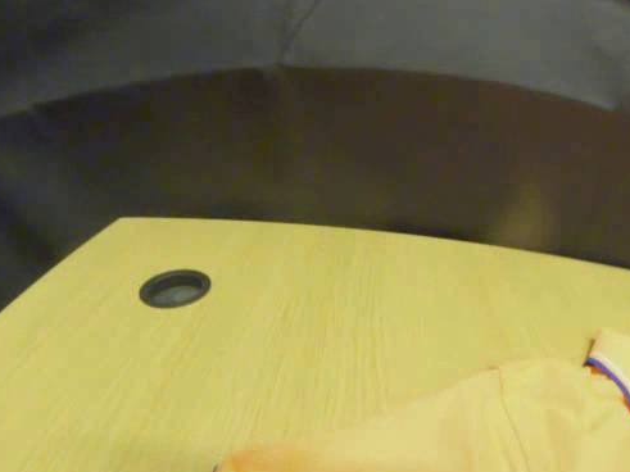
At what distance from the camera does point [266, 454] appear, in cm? Approximately 15.6 centimetres.
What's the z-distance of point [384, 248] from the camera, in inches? 14.6 inches or so.
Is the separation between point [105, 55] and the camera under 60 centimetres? yes
